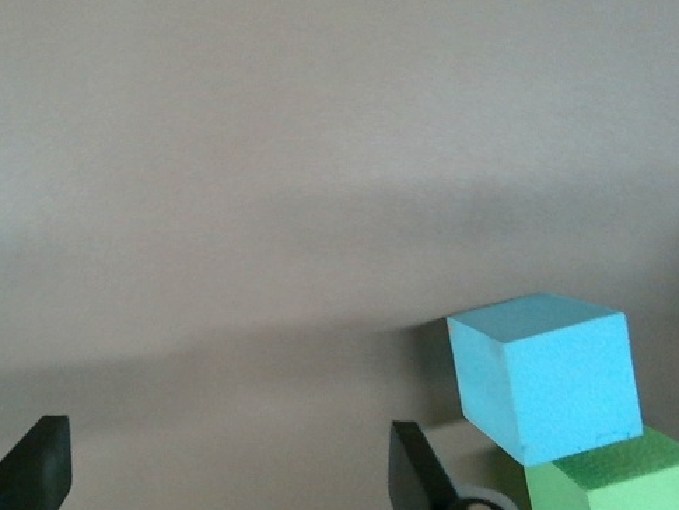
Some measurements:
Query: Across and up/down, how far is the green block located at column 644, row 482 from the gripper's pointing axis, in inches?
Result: 7.3 inches right, 2.2 inches down.
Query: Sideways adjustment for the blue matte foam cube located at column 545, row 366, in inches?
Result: 5.3 inches right.
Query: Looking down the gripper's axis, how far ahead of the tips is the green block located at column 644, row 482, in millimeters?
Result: 81 millimeters.
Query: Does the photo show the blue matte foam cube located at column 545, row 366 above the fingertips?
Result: Yes.
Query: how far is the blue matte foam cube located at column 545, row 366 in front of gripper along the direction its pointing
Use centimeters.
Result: 7.4 centimeters.
